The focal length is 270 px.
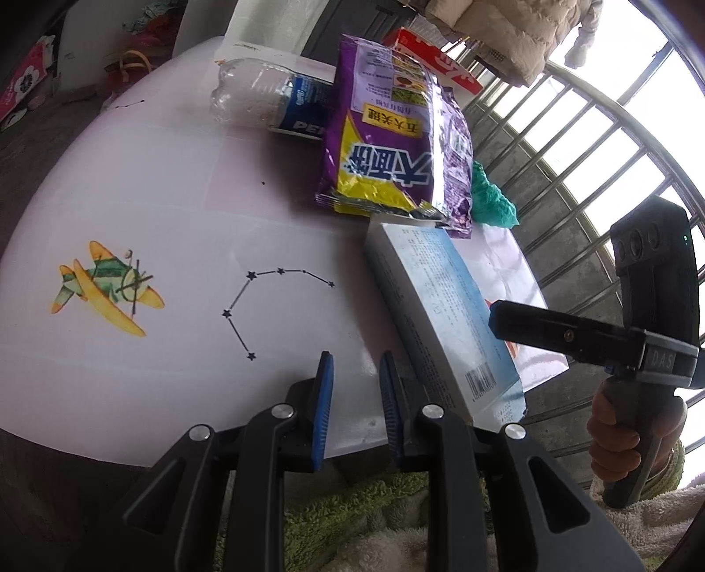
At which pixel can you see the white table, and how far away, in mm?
(145, 210), 119 mm

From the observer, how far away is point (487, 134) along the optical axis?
40.47 inches

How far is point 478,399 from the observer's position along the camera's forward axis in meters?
0.126

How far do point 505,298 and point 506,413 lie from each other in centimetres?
15.8

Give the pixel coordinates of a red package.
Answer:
(431, 57)

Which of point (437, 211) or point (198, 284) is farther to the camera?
point (437, 211)

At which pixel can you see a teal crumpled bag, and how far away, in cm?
(488, 198), 28.3 cm

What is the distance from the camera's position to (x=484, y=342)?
0.483 feet

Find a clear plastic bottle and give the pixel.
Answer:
(265,97)

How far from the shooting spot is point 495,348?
14.8cm

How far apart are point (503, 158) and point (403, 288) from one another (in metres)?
1.198

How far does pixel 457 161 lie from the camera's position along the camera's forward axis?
8.46 inches

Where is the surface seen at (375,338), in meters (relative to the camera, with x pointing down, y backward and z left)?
(0.024, -0.156, -0.014)

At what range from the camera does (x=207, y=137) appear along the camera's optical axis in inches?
6.69

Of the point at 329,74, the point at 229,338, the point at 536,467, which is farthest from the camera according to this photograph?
the point at 329,74

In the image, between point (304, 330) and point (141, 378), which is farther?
point (304, 330)

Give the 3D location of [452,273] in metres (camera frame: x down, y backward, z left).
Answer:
(-0.015, -0.167, -0.065)

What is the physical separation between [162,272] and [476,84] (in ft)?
1.110

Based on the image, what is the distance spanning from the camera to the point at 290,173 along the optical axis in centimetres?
19.3

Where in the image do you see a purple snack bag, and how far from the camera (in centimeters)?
[396,136], 17.7 centimeters

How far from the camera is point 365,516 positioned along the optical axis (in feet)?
0.463

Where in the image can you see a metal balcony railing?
(586, 176)

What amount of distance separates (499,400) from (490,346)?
34mm
